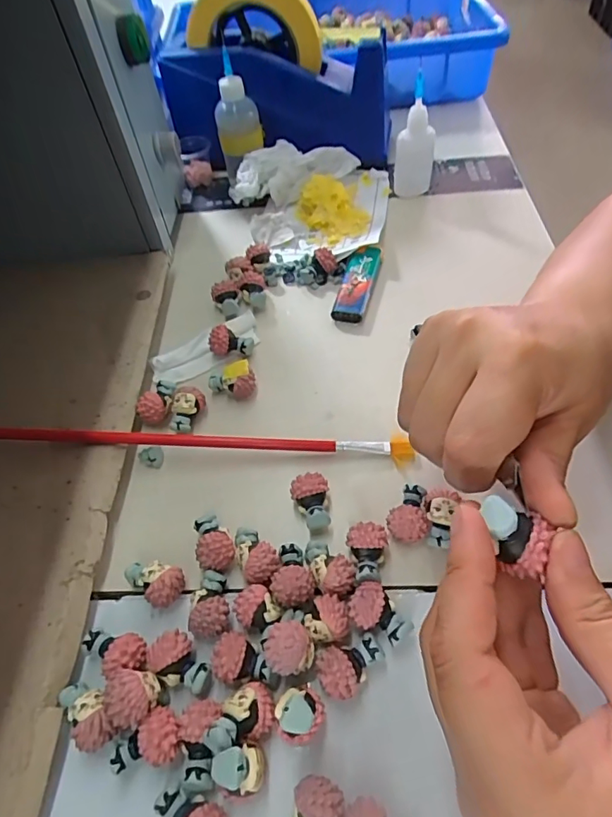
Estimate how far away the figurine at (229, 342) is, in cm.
33.3
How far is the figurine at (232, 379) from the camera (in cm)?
31.0
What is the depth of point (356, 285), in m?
0.357
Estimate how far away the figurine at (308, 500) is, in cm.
25.9
